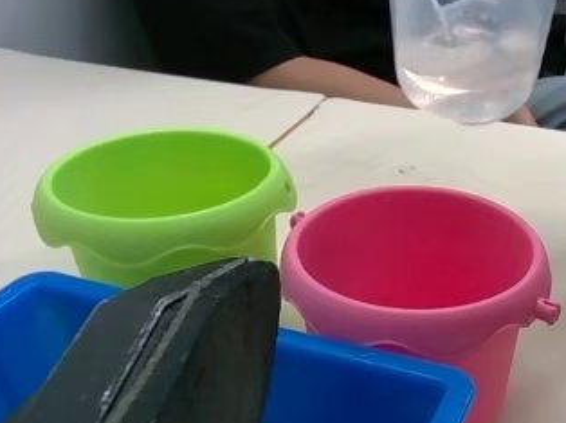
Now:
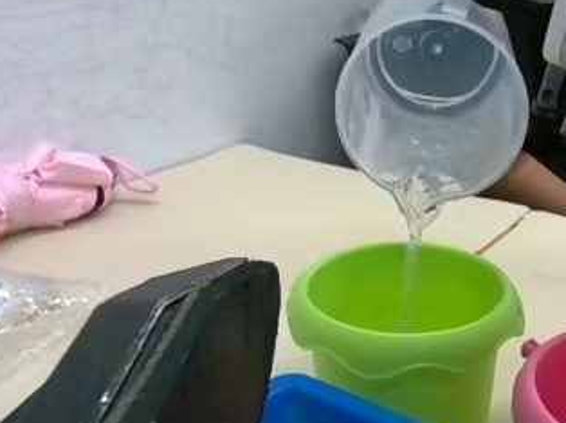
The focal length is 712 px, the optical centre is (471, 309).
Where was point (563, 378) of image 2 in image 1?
[328, 243]
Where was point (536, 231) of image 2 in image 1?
[332, 118]
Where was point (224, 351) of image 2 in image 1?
on the gripper
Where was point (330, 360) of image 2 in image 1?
[85, 255]
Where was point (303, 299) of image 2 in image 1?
[47, 196]
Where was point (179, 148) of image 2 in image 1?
out of view
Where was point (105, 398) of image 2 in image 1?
on the gripper
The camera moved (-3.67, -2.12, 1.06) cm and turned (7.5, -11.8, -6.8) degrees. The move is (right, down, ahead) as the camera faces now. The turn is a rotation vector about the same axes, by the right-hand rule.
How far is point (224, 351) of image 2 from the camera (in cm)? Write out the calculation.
Match in image 1: it moves with the camera, so can't triangulate
Depth: about 7.5 cm
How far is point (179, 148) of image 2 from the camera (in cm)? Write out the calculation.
Match in image 1: out of view, so can't triangulate
Depth: about 77.7 cm
